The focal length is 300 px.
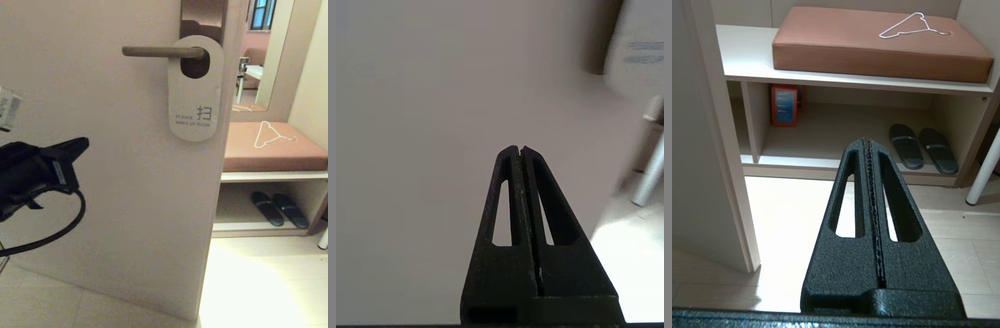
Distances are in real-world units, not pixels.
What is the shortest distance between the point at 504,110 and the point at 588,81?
0.09 m

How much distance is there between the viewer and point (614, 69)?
255 mm

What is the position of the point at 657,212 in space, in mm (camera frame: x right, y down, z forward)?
(689, 214, 1311)

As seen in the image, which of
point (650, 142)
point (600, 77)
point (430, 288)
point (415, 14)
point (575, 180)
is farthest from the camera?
point (650, 142)

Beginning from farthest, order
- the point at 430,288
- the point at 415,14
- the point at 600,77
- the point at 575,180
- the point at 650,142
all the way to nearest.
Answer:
1. the point at 650,142
2. the point at 430,288
3. the point at 575,180
4. the point at 600,77
5. the point at 415,14

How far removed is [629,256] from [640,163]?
21.77 inches

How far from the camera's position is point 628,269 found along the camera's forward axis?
1.09 m

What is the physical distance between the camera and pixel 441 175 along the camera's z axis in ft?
1.15

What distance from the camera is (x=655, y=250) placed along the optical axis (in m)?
1.16

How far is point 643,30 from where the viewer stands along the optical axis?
0.785ft

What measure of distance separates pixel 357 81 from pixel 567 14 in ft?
0.65

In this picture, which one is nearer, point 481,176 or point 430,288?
point 481,176

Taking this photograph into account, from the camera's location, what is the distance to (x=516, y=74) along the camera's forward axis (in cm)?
29.1

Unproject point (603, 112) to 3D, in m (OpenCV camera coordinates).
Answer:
(0.118, -0.059, 0.342)

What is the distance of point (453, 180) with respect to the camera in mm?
358

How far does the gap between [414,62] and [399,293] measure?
384 millimetres

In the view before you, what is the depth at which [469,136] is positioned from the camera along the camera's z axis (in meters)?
0.32

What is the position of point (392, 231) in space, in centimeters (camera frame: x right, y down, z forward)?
(-14.3, 9.0, 39.0)

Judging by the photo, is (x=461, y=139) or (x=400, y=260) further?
(x=400, y=260)

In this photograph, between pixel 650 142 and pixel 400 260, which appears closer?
pixel 400 260

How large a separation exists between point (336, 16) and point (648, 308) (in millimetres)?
1143

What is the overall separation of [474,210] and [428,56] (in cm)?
21.0

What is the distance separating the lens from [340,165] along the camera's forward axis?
1.024 feet
